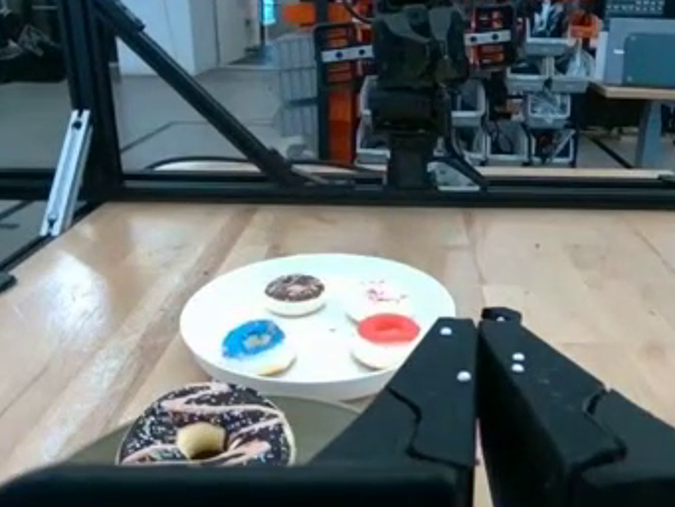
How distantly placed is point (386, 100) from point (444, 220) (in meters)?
0.147

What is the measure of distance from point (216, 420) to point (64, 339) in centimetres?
20.8

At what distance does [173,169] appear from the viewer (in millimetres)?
851

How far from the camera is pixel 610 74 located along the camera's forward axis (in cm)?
206.3

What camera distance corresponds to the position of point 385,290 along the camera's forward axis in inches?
19.29

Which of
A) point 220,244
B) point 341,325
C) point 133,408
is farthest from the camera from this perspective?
point 220,244

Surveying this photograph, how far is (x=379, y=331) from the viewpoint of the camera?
0.433 metres

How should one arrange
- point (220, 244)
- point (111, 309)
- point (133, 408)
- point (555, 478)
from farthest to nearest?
point (220, 244) → point (111, 309) → point (133, 408) → point (555, 478)

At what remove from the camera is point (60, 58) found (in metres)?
0.738

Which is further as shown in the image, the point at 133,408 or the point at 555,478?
the point at 133,408

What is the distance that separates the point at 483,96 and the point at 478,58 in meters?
1.601

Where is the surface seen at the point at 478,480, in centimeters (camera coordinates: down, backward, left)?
(11.5, -32.6, -7.2)

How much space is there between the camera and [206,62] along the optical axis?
4634 millimetres

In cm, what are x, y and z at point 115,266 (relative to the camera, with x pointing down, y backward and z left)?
(1.1, -60.5, 19.8)

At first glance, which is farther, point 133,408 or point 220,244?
point 220,244

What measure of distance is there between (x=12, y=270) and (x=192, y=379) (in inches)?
10.53

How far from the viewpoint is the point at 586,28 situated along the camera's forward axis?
2.049 meters

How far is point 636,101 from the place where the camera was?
2.241 metres

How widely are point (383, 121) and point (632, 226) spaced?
0.298 meters

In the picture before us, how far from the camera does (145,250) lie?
2.094 ft

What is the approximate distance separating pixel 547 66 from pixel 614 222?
155.8cm

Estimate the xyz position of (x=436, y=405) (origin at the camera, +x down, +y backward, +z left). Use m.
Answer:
(0.017, -0.071, -0.011)

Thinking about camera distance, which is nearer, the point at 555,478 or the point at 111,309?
the point at 555,478
